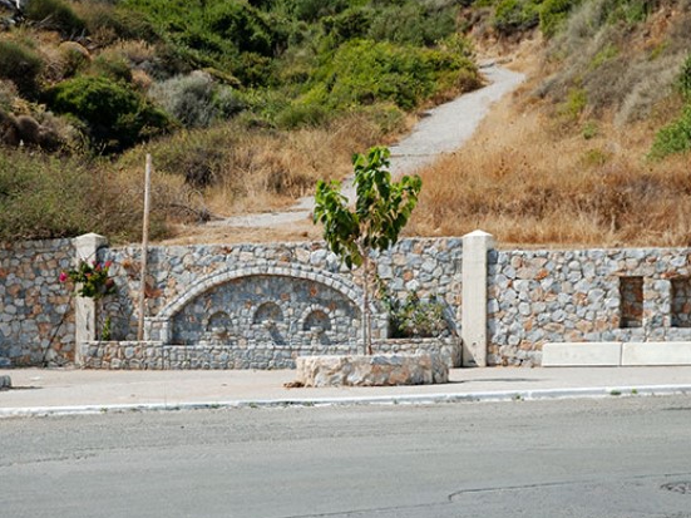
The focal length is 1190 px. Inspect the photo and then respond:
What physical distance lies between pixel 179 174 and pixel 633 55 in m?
16.4

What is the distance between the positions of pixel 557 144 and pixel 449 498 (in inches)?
1031

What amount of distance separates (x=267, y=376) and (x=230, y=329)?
3031mm

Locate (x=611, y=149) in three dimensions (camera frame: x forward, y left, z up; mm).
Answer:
(32742, -7255, 2983)

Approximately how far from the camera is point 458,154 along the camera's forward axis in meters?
32.8

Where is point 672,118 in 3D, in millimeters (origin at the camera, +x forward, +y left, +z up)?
(33759, -9191, 3951)

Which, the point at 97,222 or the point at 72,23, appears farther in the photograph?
the point at 72,23

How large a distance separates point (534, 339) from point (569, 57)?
24767 millimetres

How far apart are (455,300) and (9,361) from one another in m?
9.89

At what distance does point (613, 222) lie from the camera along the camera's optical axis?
25611 millimetres

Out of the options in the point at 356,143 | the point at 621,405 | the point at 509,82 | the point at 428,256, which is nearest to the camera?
the point at 621,405

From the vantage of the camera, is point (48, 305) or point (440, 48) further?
point (440, 48)

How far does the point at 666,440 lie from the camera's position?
12.1m

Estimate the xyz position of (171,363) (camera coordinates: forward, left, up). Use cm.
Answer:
(2467, 364, -218)

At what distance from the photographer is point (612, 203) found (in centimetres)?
2644

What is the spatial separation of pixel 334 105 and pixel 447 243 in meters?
24.2

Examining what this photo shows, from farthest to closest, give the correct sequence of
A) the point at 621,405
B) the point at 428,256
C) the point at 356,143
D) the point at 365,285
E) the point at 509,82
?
the point at 509,82 > the point at 356,143 > the point at 428,256 > the point at 365,285 > the point at 621,405

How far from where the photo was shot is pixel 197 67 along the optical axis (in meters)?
57.6

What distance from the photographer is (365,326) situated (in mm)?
19785

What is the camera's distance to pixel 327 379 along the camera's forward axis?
62.1 ft

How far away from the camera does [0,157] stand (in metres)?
27.9

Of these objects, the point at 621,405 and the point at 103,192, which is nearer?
the point at 621,405

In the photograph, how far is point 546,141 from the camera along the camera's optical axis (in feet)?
117
